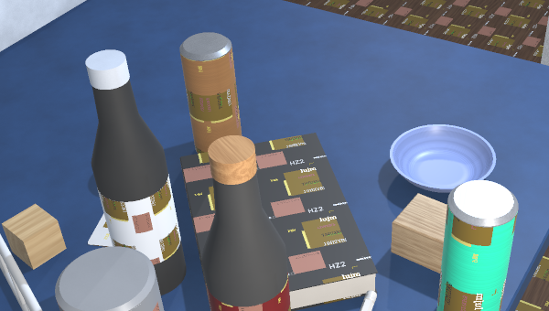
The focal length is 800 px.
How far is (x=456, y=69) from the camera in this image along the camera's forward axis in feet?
3.260

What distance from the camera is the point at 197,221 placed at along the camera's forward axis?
76.0 centimetres

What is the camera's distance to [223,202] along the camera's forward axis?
519mm

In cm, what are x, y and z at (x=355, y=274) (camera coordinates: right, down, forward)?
(7.1, 10.5, 69.2)

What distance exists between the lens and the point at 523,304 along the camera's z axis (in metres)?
1.894

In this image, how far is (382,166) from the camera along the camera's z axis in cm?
85.2

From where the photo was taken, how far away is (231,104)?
83.9 cm

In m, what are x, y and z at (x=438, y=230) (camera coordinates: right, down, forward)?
(0.148, 0.067, 0.710)

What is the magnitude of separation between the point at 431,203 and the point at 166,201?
9.71 inches

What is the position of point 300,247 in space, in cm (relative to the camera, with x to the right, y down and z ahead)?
(2.4, 8.4, 72.4)

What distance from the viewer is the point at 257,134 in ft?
2.988

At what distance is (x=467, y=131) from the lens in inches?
33.47

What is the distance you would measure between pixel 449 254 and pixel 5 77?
66.9 cm

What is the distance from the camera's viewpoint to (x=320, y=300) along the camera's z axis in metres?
0.702
